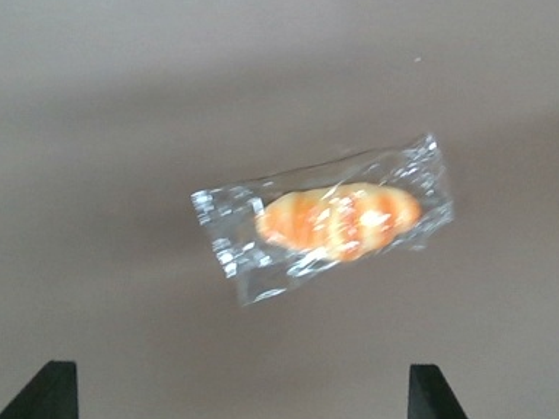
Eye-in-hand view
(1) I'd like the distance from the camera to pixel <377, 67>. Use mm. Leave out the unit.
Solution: 449
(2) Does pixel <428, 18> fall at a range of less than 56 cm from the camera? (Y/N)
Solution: Y.
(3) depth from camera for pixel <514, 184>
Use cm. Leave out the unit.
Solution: 50.6
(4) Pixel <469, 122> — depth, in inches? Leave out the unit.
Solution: 18.8
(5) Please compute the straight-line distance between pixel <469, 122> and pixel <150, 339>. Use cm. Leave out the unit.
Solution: 33.8
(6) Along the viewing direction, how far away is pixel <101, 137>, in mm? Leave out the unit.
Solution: 441
